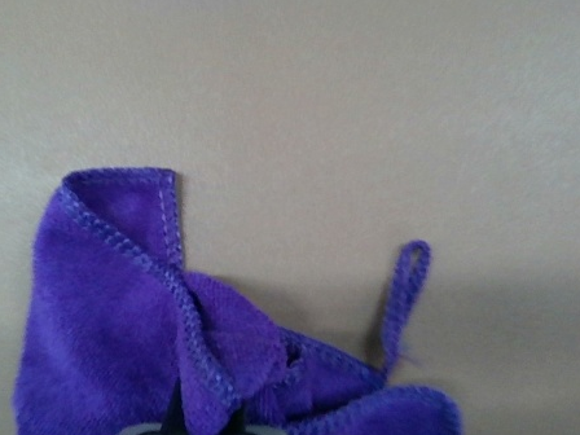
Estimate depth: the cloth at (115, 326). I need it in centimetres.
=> 15.7 cm
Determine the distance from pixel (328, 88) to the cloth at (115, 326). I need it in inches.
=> 4.3 in
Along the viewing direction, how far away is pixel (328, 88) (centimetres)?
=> 18.1 cm
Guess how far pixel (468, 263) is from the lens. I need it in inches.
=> 7.1 in
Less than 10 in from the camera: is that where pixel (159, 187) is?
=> yes
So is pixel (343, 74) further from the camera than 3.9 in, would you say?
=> yes
